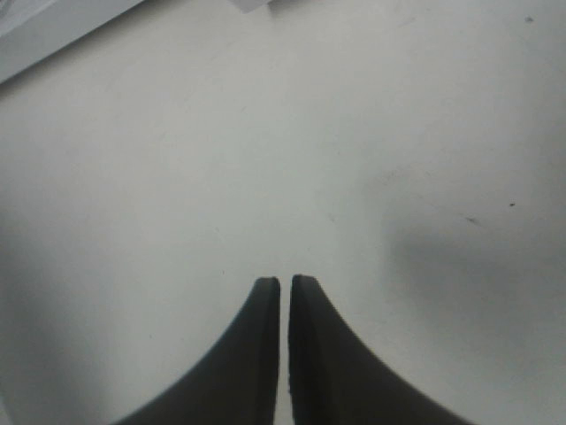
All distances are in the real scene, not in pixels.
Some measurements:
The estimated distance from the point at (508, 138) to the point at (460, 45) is 4 cm.
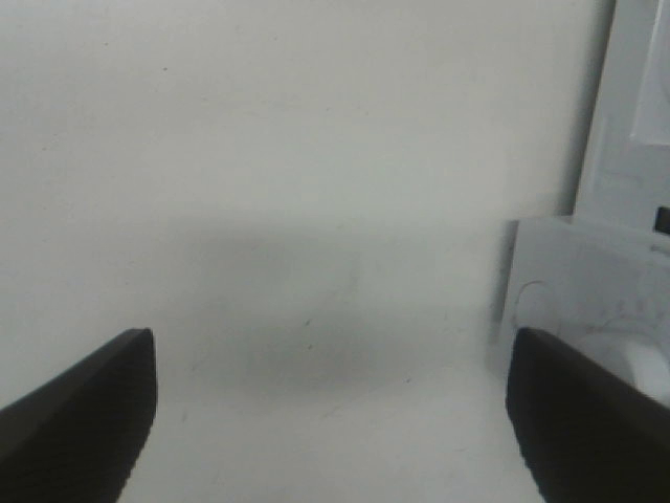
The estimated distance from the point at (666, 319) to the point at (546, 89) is 15 cm.
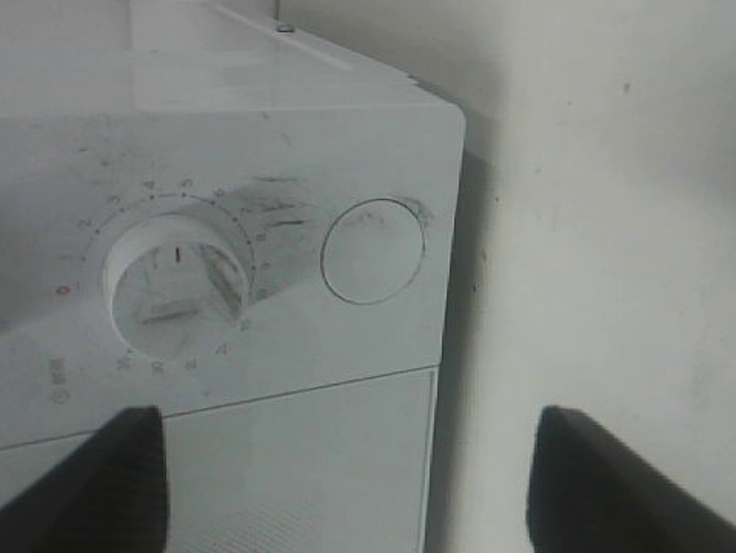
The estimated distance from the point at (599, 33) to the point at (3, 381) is 19 cm.
